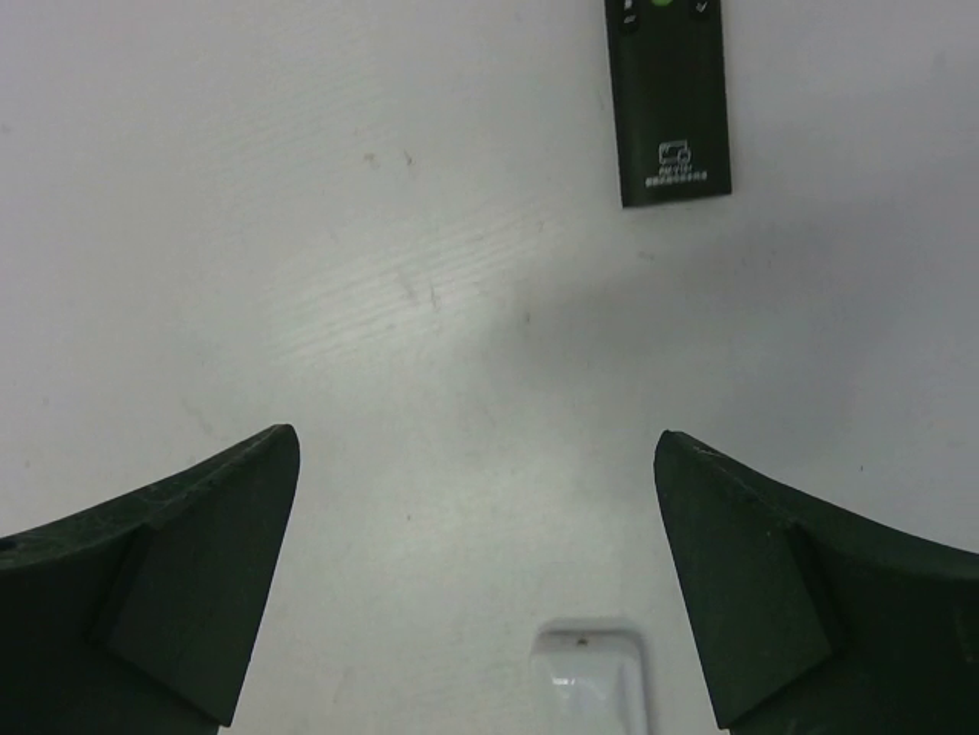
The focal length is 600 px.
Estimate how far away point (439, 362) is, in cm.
26.4
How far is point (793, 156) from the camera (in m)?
0.223
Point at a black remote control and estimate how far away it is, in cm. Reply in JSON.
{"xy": [664, 42], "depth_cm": 21.3}
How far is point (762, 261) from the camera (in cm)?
23.2
